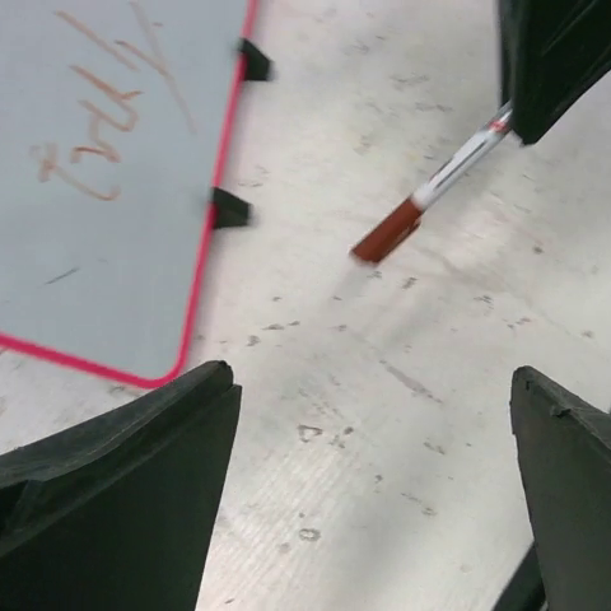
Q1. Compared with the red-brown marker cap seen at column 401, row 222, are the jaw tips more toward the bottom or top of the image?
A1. Bottom.

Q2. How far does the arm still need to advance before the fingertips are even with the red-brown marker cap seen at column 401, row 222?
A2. 0.115 metres.

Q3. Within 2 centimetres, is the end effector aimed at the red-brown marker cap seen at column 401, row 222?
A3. No.

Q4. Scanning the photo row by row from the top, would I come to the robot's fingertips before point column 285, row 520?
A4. Yes.

